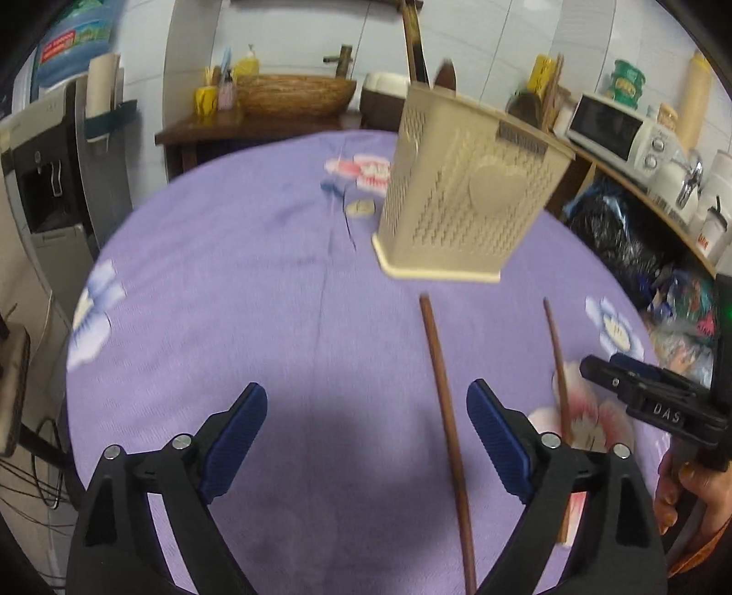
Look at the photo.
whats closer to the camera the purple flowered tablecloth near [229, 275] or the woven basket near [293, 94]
The purple flowered tablecloth
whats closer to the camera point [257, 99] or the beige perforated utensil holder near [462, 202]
The beige perforated utensil holder near [462, 202]
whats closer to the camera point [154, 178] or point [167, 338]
Point [167, 338]
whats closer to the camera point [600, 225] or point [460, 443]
Point [460, 443]
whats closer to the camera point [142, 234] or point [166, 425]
Point [166, 425]
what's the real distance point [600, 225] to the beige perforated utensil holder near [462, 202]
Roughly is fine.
72 centimetres
